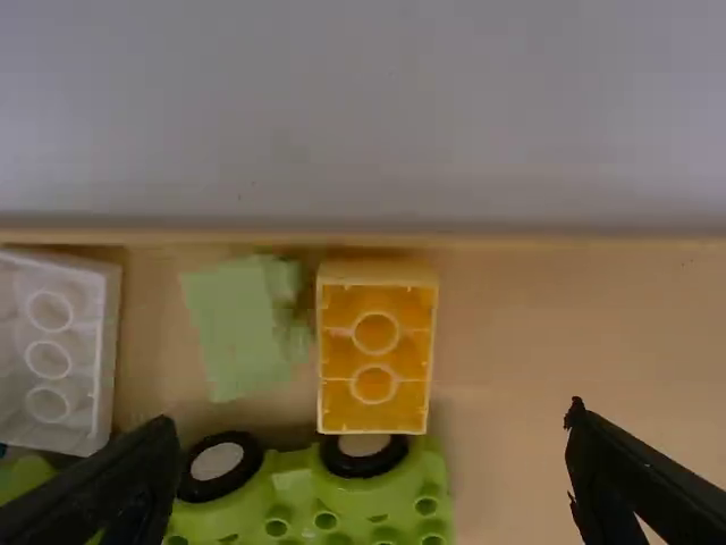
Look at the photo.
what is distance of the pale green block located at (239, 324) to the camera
12.9 centimeters.
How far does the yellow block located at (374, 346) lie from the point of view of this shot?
12.5 centimeters.
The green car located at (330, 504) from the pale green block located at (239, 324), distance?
6.4 centimeters.
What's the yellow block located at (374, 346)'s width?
3.2 centimeters.
